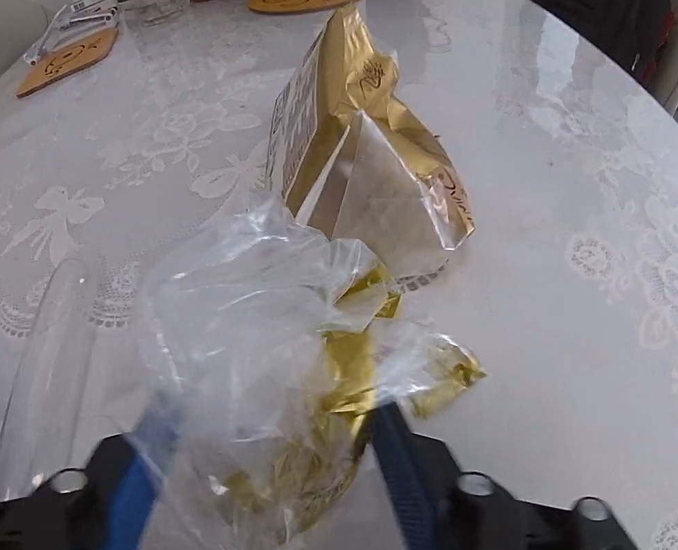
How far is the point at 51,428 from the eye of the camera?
0.14m

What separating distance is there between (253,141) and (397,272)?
0.453 ft

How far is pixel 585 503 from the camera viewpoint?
0.222 feet

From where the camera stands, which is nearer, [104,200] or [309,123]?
[309,123]

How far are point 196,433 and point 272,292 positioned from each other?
41 millimetres

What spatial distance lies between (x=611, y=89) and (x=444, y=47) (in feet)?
0.49

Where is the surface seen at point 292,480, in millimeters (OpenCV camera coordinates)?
(-10, 51, 96)

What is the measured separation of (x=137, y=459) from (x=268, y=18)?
45.0 centimetres

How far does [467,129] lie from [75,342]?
0.811 ft

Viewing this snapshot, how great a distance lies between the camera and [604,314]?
0.531 ft

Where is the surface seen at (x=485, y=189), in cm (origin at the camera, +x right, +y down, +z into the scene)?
(7.7, -4.4, 21.0)

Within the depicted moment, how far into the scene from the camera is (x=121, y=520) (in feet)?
0.21

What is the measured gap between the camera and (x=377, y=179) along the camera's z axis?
0.14 metres

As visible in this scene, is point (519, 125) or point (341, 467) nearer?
point (341, 467)

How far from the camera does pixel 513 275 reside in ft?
0.58

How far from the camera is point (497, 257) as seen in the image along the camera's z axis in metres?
0.18

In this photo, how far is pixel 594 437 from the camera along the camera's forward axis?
0.430 ft

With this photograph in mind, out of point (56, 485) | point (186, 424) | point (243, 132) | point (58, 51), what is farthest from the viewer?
point (58, 51)

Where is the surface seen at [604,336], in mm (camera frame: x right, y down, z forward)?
(115, 24, 155)

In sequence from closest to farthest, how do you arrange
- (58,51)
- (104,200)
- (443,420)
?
(443,420) < (104,200) < (58,51)

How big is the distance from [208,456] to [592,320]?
160 mm

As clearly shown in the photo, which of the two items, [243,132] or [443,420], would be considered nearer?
[443,420]

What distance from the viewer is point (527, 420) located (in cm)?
13.9
